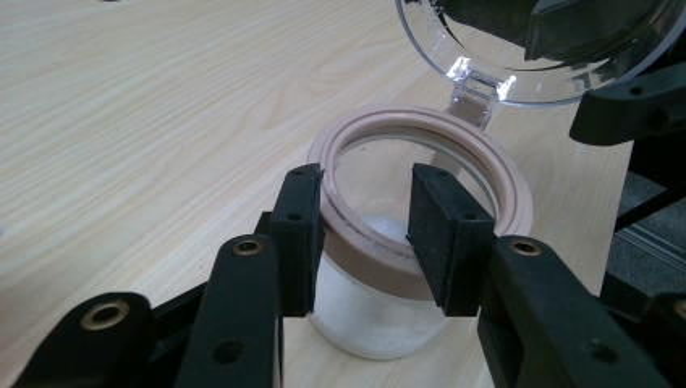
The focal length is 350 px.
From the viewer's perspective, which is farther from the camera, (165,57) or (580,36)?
(165,57)

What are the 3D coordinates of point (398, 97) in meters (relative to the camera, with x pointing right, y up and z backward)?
(0.049, 0.086, -0.311)

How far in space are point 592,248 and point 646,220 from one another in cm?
129.6

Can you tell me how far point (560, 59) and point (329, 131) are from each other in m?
0.090

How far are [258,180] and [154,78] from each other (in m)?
0.144

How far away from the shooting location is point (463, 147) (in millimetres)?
137

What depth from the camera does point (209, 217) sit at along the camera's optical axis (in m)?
0.210

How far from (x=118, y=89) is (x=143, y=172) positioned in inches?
3.77

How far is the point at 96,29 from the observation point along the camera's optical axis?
325 mm

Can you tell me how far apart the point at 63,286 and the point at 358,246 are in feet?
0.550

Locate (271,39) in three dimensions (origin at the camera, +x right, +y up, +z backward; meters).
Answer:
(-0.072, 0.154, -0.349)

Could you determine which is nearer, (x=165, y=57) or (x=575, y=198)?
(x=575, y=198)

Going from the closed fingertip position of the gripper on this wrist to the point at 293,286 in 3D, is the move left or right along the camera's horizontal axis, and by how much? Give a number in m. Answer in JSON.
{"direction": "left", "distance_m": 0.021}

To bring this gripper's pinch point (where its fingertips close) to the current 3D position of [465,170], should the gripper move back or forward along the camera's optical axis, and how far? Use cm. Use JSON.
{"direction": "forward", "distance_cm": 2.6}

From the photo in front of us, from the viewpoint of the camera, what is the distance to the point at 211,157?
241 mm

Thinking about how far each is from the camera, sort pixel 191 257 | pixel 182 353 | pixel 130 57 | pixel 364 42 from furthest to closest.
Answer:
pixel 364 42, pixel 130 57, pixel 191 257, pixel 182 353

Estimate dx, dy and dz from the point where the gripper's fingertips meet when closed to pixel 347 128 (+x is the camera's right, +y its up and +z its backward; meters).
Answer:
(-0.008, 0.026, -0.016)

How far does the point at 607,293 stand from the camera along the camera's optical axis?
315 mm

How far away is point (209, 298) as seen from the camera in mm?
60

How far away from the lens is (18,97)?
10.09 inches

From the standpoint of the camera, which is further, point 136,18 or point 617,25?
point 136,18

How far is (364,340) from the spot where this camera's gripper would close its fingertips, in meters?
0.079

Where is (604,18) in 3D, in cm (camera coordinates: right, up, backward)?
(8.8, 6.0, -11.8)

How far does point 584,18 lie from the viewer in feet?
0.393

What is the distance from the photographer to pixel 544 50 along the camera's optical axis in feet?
0.428

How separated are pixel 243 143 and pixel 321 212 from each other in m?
0.171

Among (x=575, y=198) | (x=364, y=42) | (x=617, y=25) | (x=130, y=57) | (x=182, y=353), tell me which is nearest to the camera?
(x=182, y=353)
